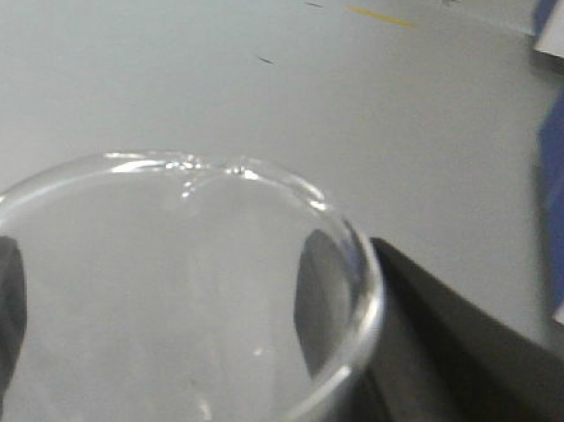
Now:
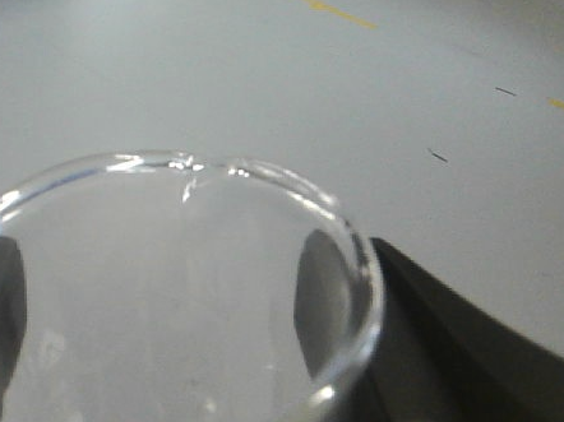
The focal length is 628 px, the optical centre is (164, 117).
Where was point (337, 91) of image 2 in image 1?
[177, 19]
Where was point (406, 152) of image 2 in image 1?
[239, 60]
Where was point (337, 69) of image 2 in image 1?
[175, 2]
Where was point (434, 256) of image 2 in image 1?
[269, 133]
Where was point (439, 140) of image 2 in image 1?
[265, 48]
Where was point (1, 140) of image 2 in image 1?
out of view
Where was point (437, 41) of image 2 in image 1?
out of view
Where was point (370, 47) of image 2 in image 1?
out of view
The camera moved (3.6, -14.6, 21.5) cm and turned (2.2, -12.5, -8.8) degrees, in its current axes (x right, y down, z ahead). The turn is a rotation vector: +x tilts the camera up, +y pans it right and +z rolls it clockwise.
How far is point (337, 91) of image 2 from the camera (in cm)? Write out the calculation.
In image 1: (177, 19)
Lens distortion: small
Corrected for the turn = (177, 19) rotated by (-2.2, 12.5, 8.8) degrees = (330, 55)
Shift in y = 55 − 91 = -36 px
Pixels from centre = 55 − 117 = -62 px
Depth = (focal length × move down − pixels from centre × move ahead) / shift = (628 × (-14.6) − (-62) × 21.5) / (-36) = (-9168.8 − (-1333)) / (-36) = -7835.8 / (-36) = 217.7 cm
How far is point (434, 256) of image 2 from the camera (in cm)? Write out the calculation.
In image 1: (269, 133)
Lens distortion: small
Corrected for the turn = (269, 133) rotated by (-2.2, 12.5, 8.8) degrees = (412, 187)
Shift in y = 187 − 256 = -69 px
Pixels from centre = 187 − 117 = 70 px
Depth = (focal length × move down − pixels from centre × move ahead) / shift = (628 × (-14.6) − 70 × 21.5) / (-69) = (-9168.8 − 1505) / (-69) = -10673.8 / (-69) = 154.7 cm
